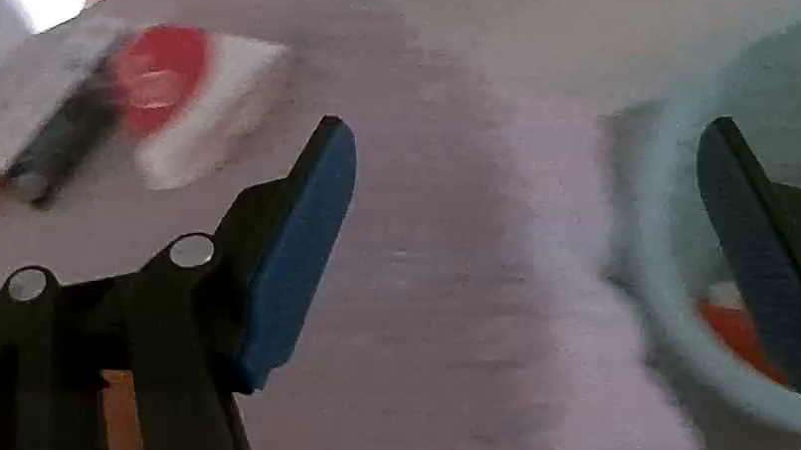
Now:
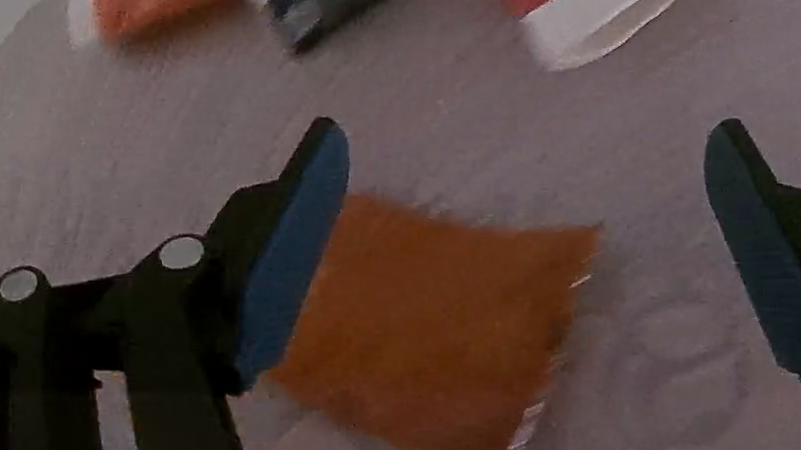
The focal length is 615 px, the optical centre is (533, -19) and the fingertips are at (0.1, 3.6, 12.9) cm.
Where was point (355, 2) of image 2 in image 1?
[64, 161]
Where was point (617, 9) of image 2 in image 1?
[203, 132]
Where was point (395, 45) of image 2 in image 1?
[102, 183]
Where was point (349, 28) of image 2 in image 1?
[71, 179]
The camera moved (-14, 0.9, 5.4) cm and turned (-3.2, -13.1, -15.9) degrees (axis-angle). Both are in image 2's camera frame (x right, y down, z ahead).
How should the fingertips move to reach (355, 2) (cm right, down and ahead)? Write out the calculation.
Match in image 1: (64, 161)
Lens distortion: too large to triangulate
Depth by eye ≈ 27.6 cm
Right of the camera ≈ -8.2 cm
Down from the camera ≈ 1.0 cm
From the fingertips = (right, down, depth) - fingertips = (-8.2, 1.0, 27.6) - (0.1, 3.6, 12.9) = (-8.3, -2.6, 14.7) cm
Between the fingers? no
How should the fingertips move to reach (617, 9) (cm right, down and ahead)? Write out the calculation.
Match in image 1: (203, 132)
Lens distortion: too large to triangulate
Depth by eye ≈ 23.4 cm
Right of the camera = (x - centre x) * depth / focal length = (617 - 533) * 23.4 / 615 = 3.2 cm
Down from the camera = (y - centre y) * depth / focal length = (9 - (-19)) * 23.4 / 615 = 1.1 cm
From the fingertips = (right, down, depth) - fingertips = (3.2, 1.1, 23.4) - (0.1, 3.6, 12.9) = (3.1, -2.5, 10.5) cm
Between the fingers? no
